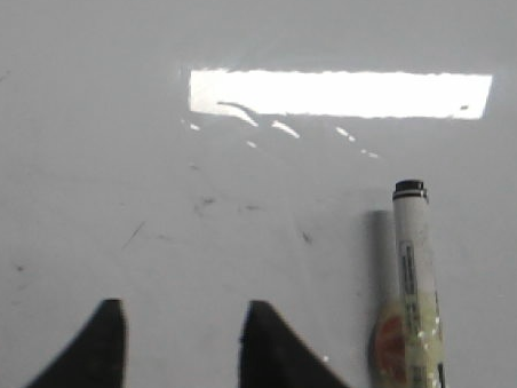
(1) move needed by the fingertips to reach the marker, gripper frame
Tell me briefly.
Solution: About 10.3cm right, 8.0cm down and 10.3cm forward.
